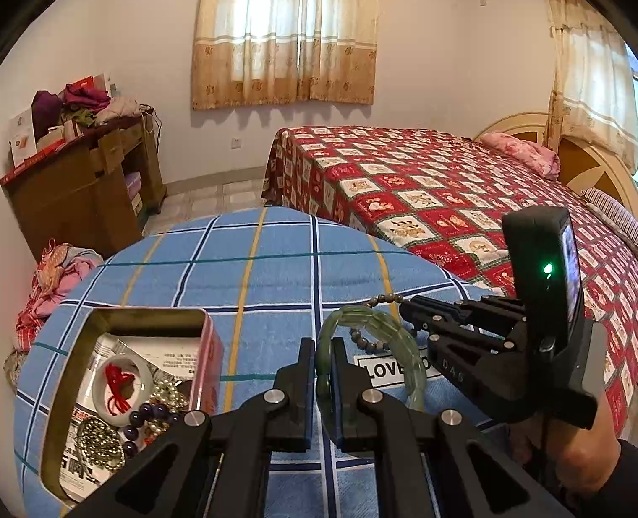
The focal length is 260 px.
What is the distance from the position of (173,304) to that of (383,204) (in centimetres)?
39.9

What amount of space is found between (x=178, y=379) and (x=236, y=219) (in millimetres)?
257

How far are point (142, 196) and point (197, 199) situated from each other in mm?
451

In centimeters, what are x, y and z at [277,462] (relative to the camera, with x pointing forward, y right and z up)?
(14.0, -3.0, -14.3)

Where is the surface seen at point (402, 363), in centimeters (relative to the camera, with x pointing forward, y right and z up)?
(11.2, 4.0, -4.9)

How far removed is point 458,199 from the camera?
0.52m

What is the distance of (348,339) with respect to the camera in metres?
0.23

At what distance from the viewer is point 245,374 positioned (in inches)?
7.79

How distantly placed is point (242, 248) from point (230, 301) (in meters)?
0.09

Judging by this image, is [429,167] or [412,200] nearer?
[412,200]

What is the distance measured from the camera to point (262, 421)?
62 mm

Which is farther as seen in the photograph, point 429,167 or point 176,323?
point 429,167

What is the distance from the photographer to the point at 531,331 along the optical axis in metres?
0.09

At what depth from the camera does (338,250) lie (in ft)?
1.05

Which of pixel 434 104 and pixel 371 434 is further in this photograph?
pixel 434 104

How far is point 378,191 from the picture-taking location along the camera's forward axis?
52.9 centimetres

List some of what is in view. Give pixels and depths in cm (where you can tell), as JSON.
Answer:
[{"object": "open pink tin", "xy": [207, 359], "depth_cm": 16.9}, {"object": "blue checked cloth", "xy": [275, 263], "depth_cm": 30.3}, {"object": "green jade bangle", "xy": [401, 338]}, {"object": "red patterned cover", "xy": [443, 191], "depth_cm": 54.4}]

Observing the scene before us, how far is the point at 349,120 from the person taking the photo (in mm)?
2059
